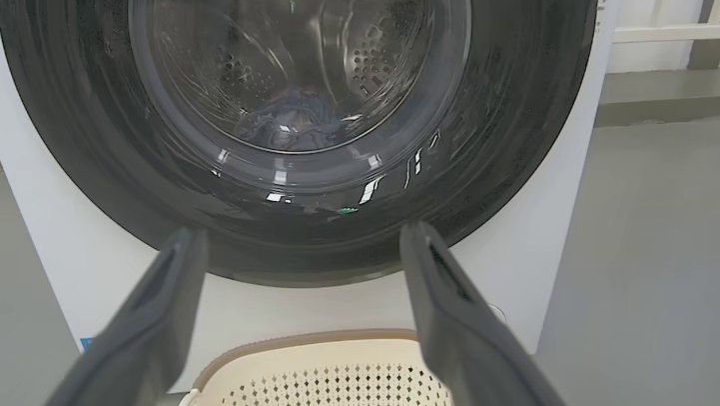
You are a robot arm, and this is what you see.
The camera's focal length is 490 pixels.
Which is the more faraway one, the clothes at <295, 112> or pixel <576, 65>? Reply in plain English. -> Of the pair the clothes at <295, 112> and pixel <576, 65>, the one farther out is the clothes at <295, 112>.
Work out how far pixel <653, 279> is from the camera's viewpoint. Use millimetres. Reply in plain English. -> The distance between the lens and pixel <653, 279> is 809 mm.
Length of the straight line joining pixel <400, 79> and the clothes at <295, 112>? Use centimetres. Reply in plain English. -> From pixel <400, 79> to the clothes at <295, 112> it is 10.5 cm.
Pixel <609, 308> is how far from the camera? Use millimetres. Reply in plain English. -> Along the camera's viewing axis, pixel <609, 308> is 756 mm out.
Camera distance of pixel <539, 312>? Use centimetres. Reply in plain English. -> From the viewpoint of this photo, pixel <539, 312> is 62.1 cm away.
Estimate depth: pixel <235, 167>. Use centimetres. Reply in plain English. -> Along the camera's viewing axis, pixel <235, 167> is 47.1 cm out.
